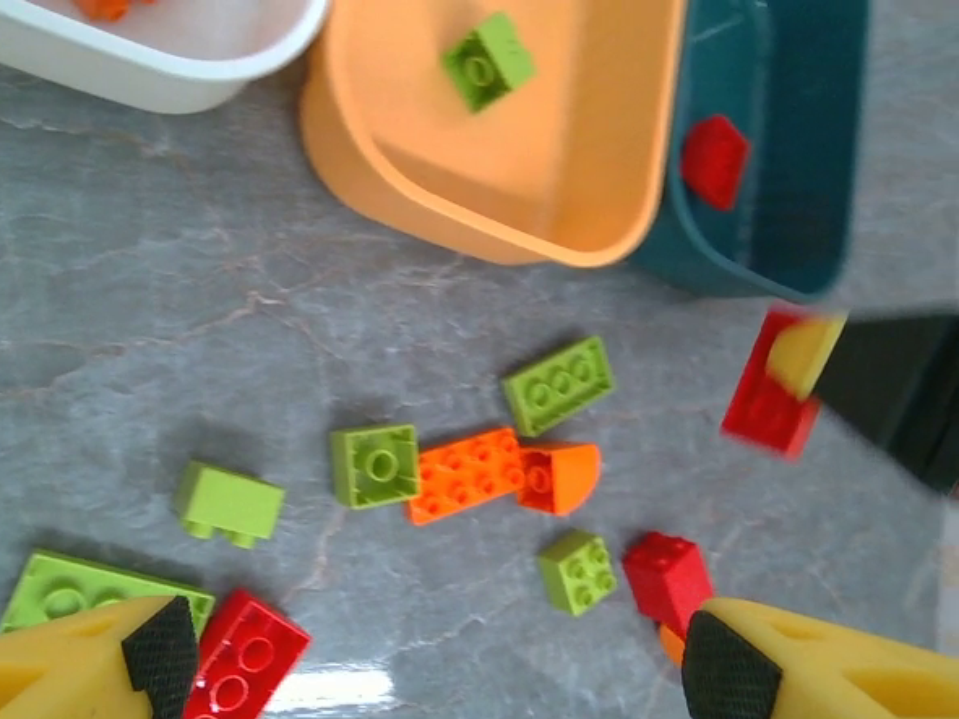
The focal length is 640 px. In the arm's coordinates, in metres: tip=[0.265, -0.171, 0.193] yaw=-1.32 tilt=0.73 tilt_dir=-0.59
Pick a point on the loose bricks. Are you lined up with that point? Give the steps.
Loose bricks: at (464, 474)
Going straight down, the gripper lands at: (203, 497)
Gap right in the picture ≈ 0.124 m
Gap up in the picture ≈ -0.004 m
Picture right, in the arm's axes = (cos(yaw), sin(yaw)) = (cos(-1.32), sin(-1.32)) = (0.248, -0.969)
Picture up, in the arm's axes = (-sin(yaw), cos(yaw)) = (0.969, 0.248)
Move = gap right * picture right + gap up * picture up = 0.124 * (0.248, -0.969) + (-0.004) * (0.969, 0.248) = (0.027, -0.121) m
Target = tip + move = (0.265, -0.171) + (0.027, -0.121) = (0.292, -0.292) m
Length of the move = sqrt(0.027^2 + (-0.121)^2) = 0.124 m
Lined up (within 0.02 m)? 0.124 >= 0.02, so no
